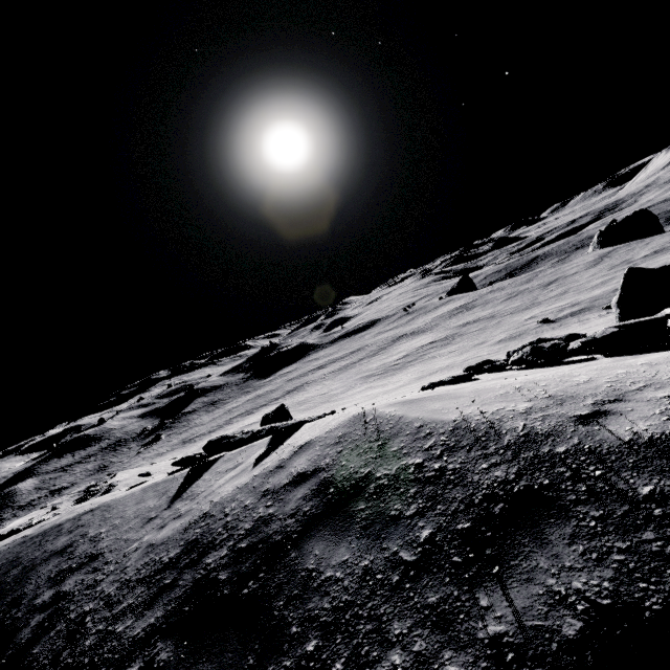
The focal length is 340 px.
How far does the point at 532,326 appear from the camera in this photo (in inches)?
1604

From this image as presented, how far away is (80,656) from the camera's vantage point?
4.38 m

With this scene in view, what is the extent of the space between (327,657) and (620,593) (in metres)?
2.15

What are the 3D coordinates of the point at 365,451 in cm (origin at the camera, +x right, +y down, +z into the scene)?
(46, 174, 499)

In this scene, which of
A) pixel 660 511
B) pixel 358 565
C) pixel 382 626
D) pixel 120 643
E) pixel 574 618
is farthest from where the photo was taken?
pixel 120 643

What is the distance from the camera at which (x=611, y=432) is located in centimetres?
308

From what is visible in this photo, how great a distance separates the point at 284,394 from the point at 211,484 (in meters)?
66.0

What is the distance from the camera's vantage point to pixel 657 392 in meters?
3.55

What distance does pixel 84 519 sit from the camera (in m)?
10.4

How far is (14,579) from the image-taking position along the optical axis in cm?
870

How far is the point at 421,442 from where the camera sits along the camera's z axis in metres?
4.47

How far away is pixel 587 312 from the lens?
1435 inches

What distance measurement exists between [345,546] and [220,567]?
199cm

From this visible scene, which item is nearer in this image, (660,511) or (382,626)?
(660,511)

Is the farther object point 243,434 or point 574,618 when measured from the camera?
point 243,434

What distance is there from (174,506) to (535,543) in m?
8.31

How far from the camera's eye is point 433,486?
12.0 ft

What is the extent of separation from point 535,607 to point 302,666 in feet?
6.18

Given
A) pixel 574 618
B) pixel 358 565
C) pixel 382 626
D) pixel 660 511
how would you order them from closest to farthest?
pixel 574 618, pixel 660 511, pixel 382 626, pixel 358 565

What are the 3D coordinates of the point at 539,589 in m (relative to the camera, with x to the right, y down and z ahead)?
(1.41, 1.76, 2.31)

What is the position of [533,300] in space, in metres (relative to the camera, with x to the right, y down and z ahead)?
(33.20, -5.69, 56.06)

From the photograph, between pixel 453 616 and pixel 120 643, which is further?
pixel 120 643

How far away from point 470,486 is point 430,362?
4109 centimetres
